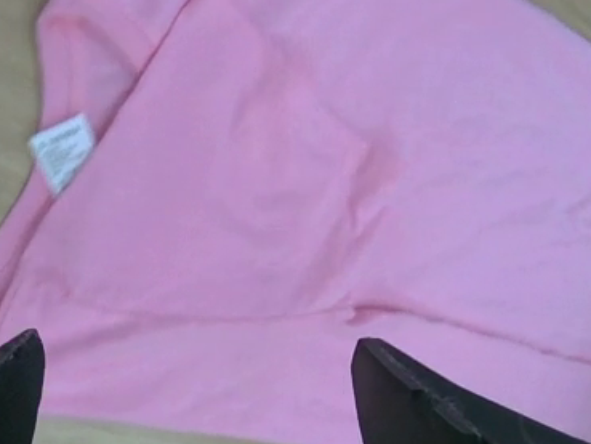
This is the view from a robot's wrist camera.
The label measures 3.1 centimetres across.
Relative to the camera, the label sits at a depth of 31.9 centimetres.
